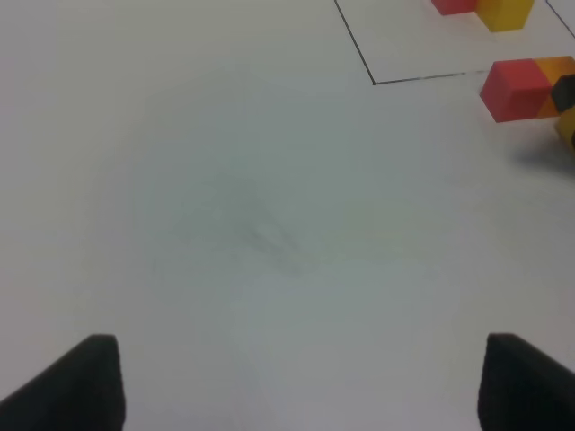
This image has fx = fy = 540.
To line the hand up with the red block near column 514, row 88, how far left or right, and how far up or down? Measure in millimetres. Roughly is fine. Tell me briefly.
154 mm to the right and 9 mm up, roughly.
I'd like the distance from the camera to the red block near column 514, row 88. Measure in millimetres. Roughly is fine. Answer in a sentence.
The red block near column 514, row 88 sits about 387 mm away.
